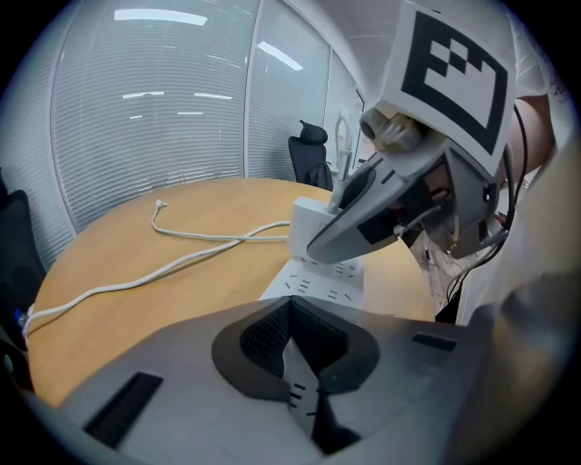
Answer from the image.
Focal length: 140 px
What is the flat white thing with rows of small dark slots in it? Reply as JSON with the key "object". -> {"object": "power strip"}
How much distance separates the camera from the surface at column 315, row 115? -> 1.207 m
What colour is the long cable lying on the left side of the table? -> White
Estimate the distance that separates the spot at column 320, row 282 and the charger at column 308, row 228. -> 0.058 m
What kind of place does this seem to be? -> It looks like an office or meeting room with a round wooden table and glass walls with blinds.
